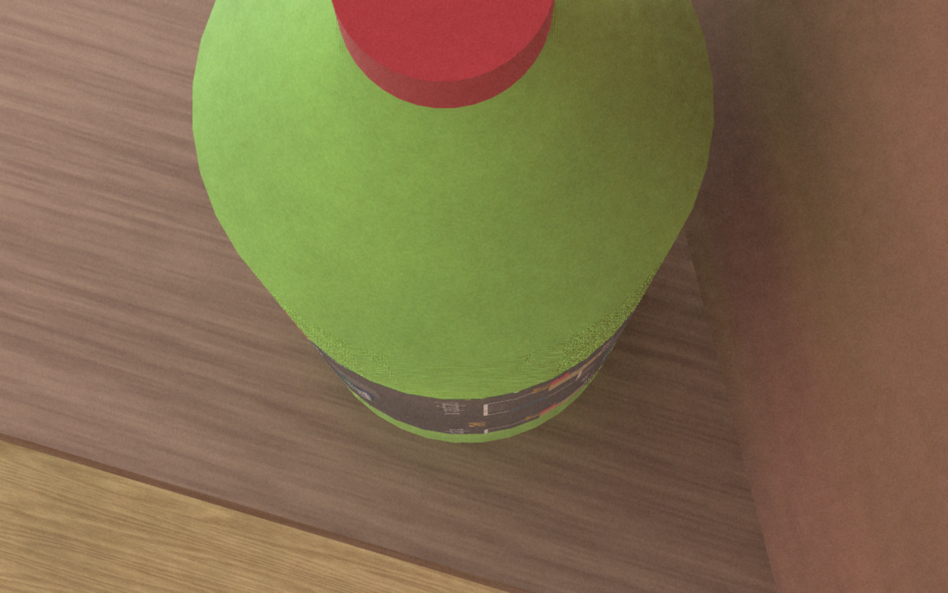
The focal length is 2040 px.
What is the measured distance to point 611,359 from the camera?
0.571 m

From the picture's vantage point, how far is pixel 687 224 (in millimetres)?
567

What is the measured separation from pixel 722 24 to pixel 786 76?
0.058 m

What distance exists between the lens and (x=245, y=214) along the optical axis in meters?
0.333

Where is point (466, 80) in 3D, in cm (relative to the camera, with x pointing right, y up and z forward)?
(-0.1, 2.8, 26.5)

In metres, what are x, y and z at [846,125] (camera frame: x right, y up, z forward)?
(0.063, 0.029, 0.343)

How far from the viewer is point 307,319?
0.339 metres

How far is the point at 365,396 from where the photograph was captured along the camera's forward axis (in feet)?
1.628

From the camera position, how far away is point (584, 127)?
304 millimetres

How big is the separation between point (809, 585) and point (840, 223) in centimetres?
16.0

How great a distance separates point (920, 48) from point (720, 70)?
168 millimetres

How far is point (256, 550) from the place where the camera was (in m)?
1.250

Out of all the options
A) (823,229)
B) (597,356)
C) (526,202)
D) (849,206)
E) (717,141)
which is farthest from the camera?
(717,141)

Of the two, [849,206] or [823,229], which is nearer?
[849,206]

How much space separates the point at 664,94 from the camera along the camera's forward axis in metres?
0.325

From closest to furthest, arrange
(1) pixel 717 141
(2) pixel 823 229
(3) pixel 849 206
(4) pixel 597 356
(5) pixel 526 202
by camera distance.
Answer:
(5) pixel 526 202 < (3) pixel 849 206 < (2) pixel 823 229 < (4) pixel 597 356 < (1) pixel 717 141

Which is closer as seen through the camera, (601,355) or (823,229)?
(823,229)

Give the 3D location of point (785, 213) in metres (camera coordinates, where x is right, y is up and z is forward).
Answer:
(0.064, 0.017, 0.417)

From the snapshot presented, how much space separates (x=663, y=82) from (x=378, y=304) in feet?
0.189

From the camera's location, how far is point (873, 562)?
412 mm

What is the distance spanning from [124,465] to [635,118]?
0.290 metres

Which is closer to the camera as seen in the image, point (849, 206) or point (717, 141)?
point (849, 206)

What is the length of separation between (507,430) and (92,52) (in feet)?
0.541
